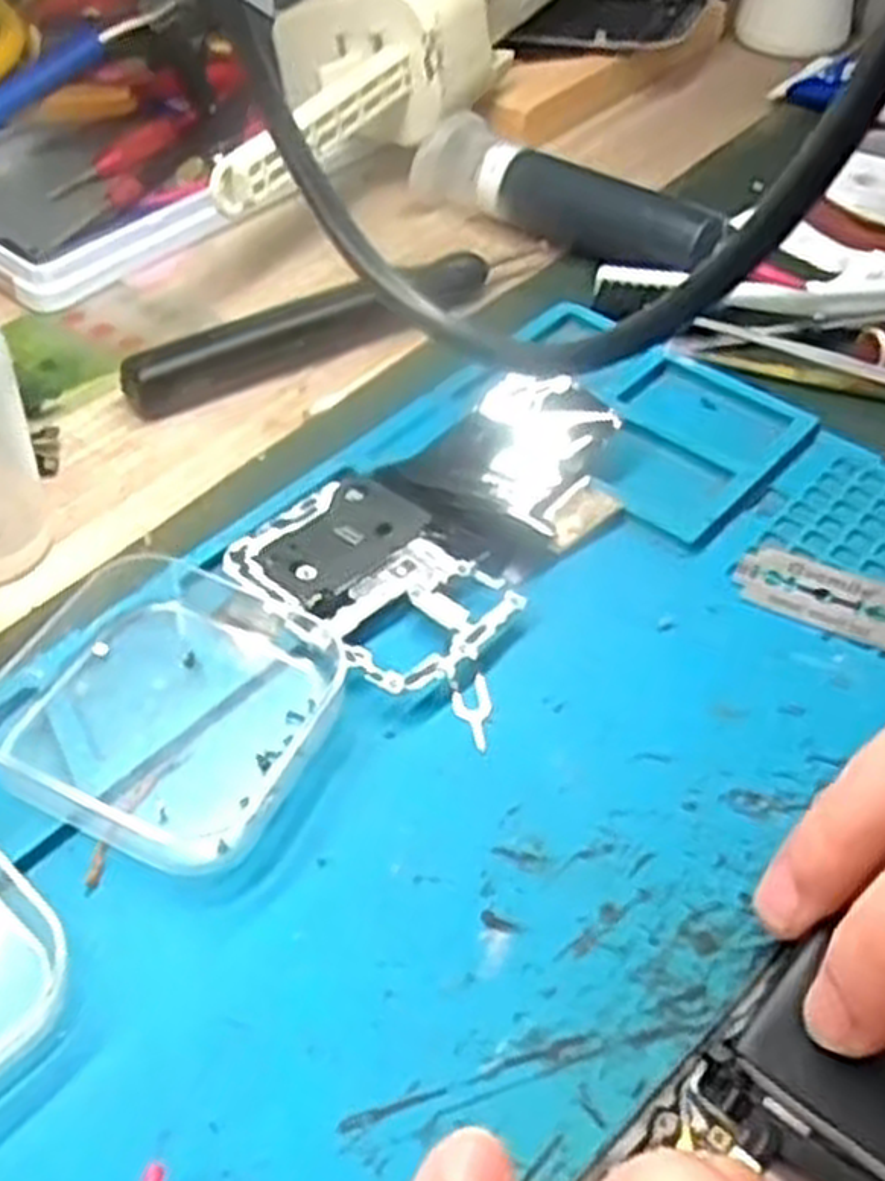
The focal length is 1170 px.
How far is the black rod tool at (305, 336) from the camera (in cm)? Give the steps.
Opposite edges: (124, 395), (489, 266)
Actual span across the view ≈ 11.6 cm
Apparent span = sqrt((489 - 124)^2 + (395 - 266)^2) = 387 px
Depth = focal length * actual span / apparent span = 1170 * 11.6 / 387 = 35.1 cm
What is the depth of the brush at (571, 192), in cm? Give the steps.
Opposite edges: (419, 145), (705, 260)
Actual span across the view ≈ 10.4 cm
Apparent span = sqrt((705 - 419)^2 + (260 - 145)^2) = 308 px
Depth = focal length * actual span / apparent span = 1170 * 10.4 / 308 = 39.5 cm
